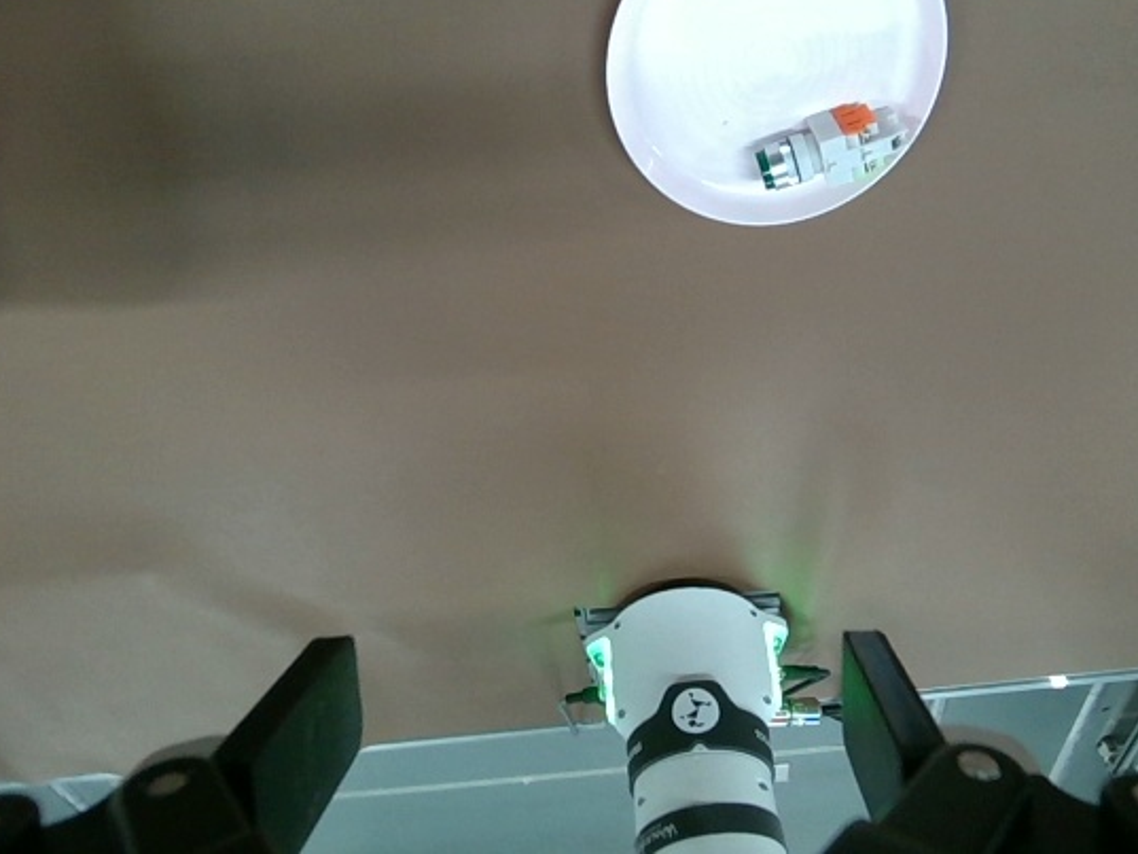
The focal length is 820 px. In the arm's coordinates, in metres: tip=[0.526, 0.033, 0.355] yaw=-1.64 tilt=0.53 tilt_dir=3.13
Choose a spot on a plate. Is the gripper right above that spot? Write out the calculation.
Plate: at (789, 5)
Spot straight below the gripper: (605, 74)
Gap right in the picture ≈ 0.100 m
Gap up in the picture ≈ 0.031 m
Picture right, in the arm's axes = (cos(yaw), sin(yaw)) = (cos(-1.64), sin(-1.64)) = (-0.069, -0.998)
Picture up, in the arm's axes = (-sin(yaw), cos(yaw)) = (0.998, -0.069)
Move = gap right × picture right + gap up × picture up = 0.100 × (-0.069, -0.998) + 0.031 × (0.998, -0.069) = (0.024, -0.102) m
Goal = tip + move = (0.526, 0.033) + (0.024, -0.102) = (0.550, -0.069) m
Distance to move = √(0.024² + (-0.102)²) = 0.105 m
Lined up (within 0.02 m)? 0.105 ≥ 0.02, so no
